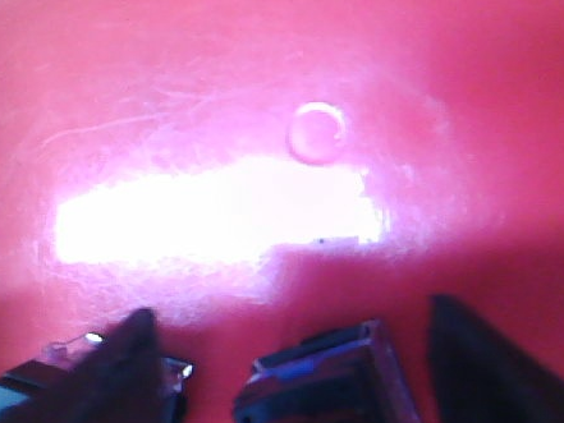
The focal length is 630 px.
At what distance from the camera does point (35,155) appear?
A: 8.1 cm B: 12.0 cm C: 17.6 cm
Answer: C: 17.6 cm
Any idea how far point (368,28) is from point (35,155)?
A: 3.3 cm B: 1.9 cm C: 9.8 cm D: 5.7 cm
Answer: C: 9.8 cm
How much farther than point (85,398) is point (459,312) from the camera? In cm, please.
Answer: 2.1 cm
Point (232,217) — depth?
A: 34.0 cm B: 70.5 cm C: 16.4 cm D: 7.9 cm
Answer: C: 16.4 cm
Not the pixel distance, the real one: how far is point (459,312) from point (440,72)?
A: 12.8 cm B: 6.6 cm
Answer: B: 6.6 cm
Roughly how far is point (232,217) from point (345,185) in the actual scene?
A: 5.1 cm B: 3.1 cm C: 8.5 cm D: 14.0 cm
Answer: B: 3.1 cm
